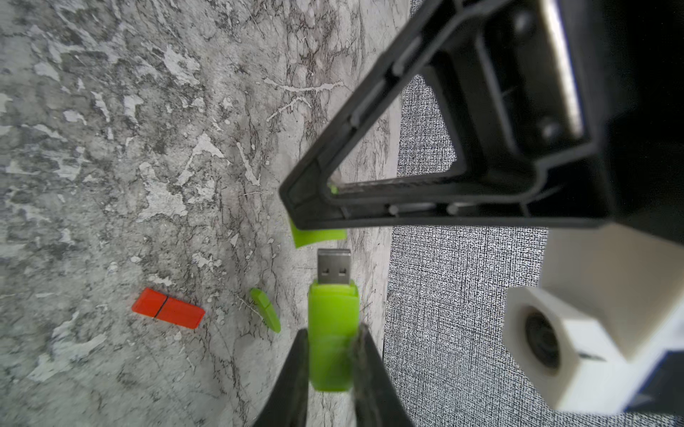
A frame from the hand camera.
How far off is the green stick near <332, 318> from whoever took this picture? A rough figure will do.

85 millimeters.

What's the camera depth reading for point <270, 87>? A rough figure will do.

282 millimeters.

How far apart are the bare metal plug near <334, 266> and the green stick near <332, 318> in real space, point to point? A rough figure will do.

17 millimeters.

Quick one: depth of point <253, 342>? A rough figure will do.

283 millimeters.

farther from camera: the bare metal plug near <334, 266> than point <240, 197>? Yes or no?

No.

